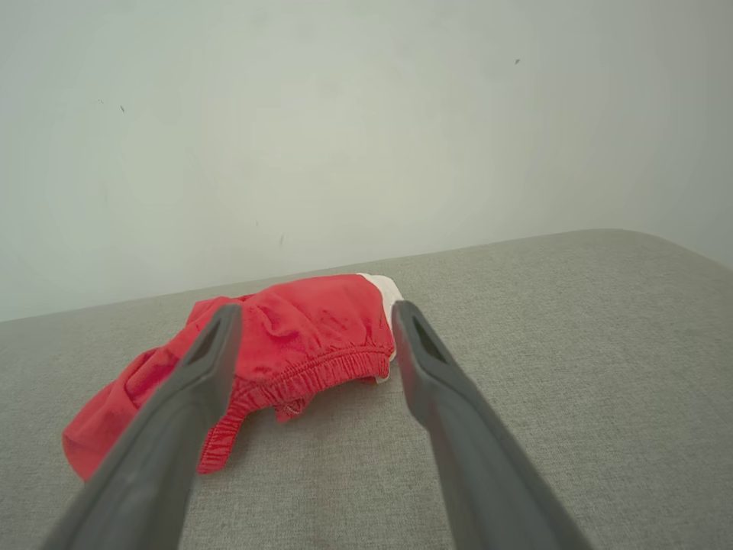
Q1. Pixel <272, 508> closer than 9 centimeters to the lens?
(A) No
(B) Yes
A1. A

Q2. Find the real distance, not the image one, between pixel <114, 24> and pixel <285, 390>.
(A) 60 centimeters
(B) 95 centimeters
(C) 148 centimeters
(D) 39 centimeters
A2. A

Q3. How far apart are pixel <272, 508> and pixel <28, 380> in real space, point to point?
(A) 47 centimeters
(B) 30 centimeters
(C) 19 centimeters
(D) 13 centimeters
A3. B

Q4. Which has the larger depth value, pixel <713, 263> or pixel <28, 380>?
(A) pixel <713, 263>
(B) pixel <28, 380>
A4. A

